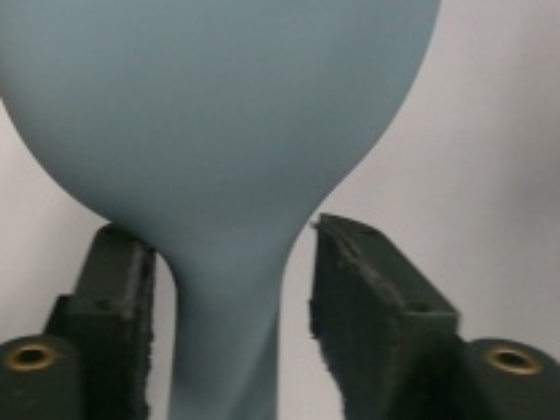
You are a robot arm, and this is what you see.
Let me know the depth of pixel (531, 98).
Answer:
Approximately 14 in.
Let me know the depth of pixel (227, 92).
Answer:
Approximately 3 in.
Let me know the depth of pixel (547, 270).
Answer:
Approximately 11 in.
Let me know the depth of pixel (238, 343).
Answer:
Approximately 4 in.
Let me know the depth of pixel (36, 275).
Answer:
Approximately 11 in.
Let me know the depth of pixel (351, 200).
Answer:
Approximately 12 in.
